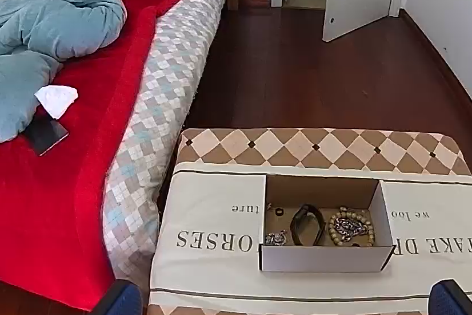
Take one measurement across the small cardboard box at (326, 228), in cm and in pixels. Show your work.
Real span ≈ 14.3 cm
Endpoints: (326, 272), (328, 177)
Apparent span = √((328 − 326)² + (272 − 177)²) = 95 px
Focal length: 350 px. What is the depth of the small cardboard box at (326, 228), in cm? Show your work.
Depth = focal length × real span / apparent span = 350 × 14.3 / 95 = 52.7 cm
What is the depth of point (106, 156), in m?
0.561
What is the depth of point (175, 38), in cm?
92.0
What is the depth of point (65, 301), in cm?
65.2
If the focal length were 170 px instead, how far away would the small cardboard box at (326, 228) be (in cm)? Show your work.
Depth = focal length × real span / apparent span = 170 × 14.3 / 95 = 25.6 cm
